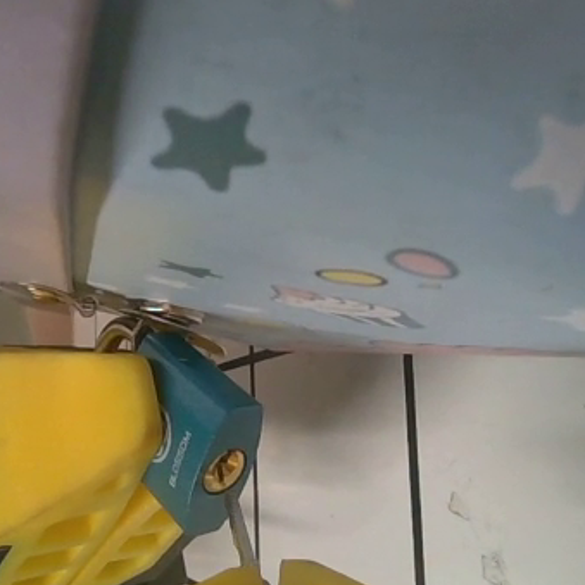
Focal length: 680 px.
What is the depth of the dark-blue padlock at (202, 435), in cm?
11.7
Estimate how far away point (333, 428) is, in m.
0.216
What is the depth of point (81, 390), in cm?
11.5
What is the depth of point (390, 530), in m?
0.187
